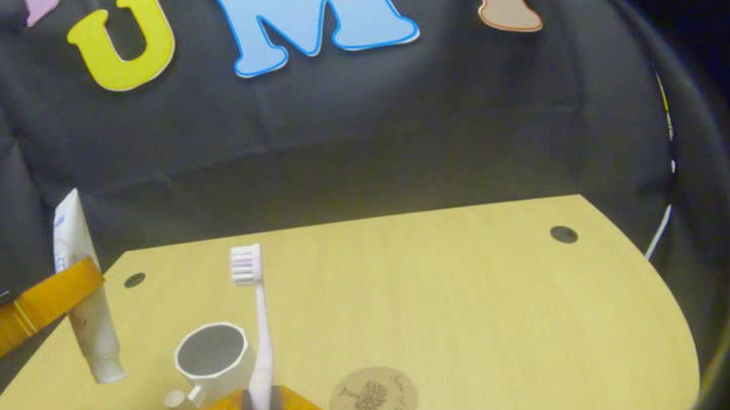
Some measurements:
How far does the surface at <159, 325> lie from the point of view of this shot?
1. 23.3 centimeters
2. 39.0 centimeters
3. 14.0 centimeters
2.
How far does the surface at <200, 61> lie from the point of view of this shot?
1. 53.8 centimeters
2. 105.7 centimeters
1.
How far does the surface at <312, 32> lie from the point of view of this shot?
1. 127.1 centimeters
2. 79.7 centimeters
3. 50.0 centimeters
3.
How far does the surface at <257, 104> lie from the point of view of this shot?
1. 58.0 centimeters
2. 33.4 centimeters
1.
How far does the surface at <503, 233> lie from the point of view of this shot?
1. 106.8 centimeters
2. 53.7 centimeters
2.
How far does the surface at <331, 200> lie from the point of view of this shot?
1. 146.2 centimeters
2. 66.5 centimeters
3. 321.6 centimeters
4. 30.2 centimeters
2.
